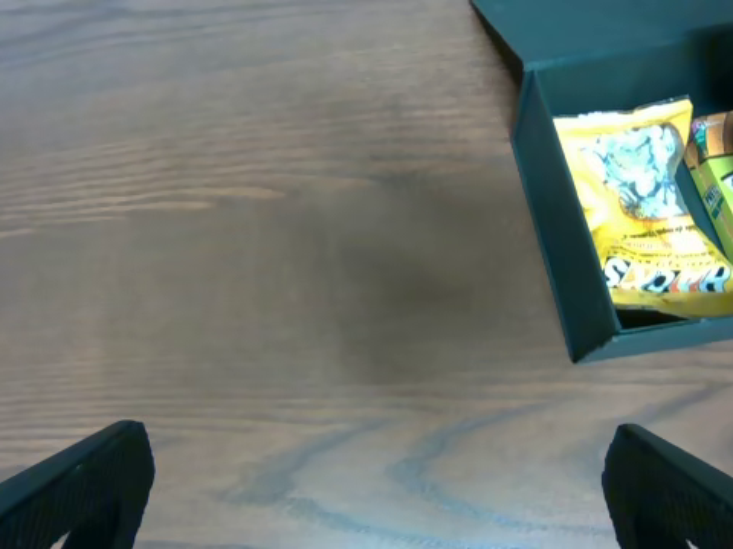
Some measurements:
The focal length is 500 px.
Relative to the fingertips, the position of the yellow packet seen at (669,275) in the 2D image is higher.
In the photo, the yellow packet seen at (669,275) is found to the right of the gripper.
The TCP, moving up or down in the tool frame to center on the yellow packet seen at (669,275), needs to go 6 centimetres down.
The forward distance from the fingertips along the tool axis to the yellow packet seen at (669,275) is 20 centimetres.
